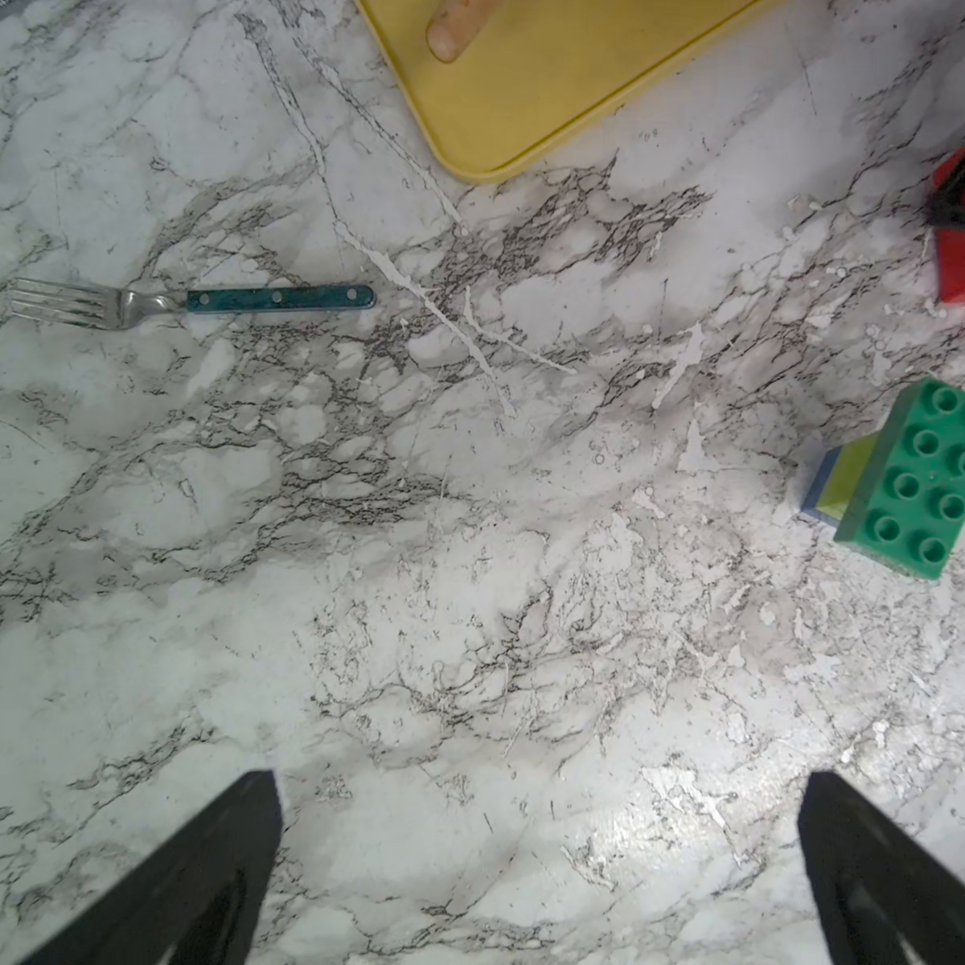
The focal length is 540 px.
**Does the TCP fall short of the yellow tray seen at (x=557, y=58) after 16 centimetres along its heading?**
yes

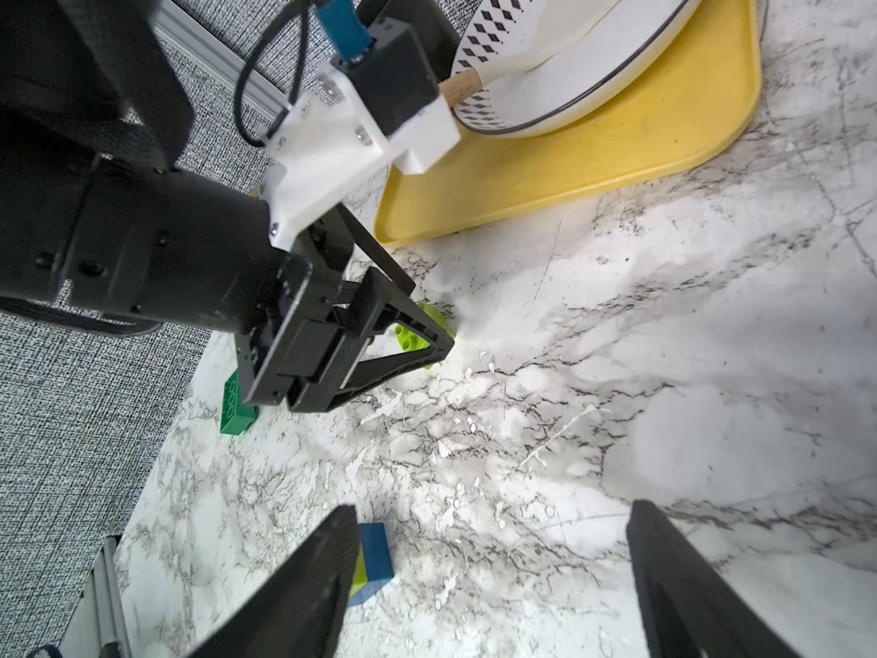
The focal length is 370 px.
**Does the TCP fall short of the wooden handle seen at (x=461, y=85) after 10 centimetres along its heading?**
yes

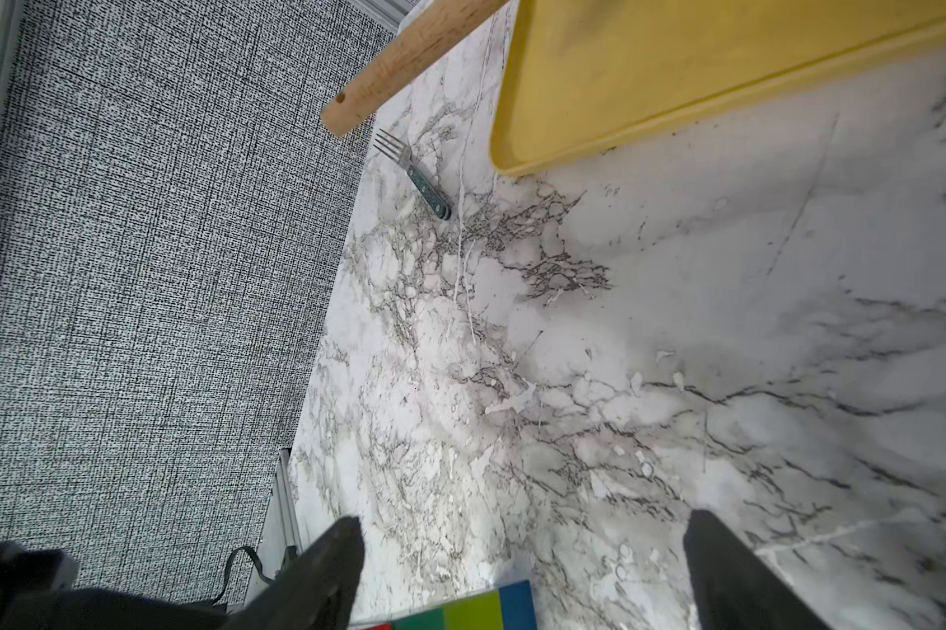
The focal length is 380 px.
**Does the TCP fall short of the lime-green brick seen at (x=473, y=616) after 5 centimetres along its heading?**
no

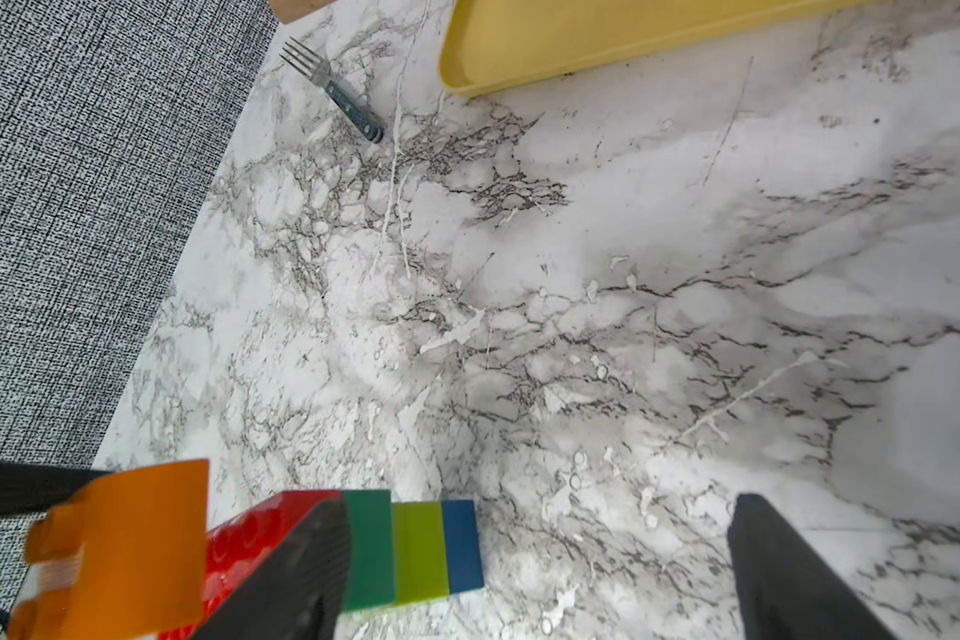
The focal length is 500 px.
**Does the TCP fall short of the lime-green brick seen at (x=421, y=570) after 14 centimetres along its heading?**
no

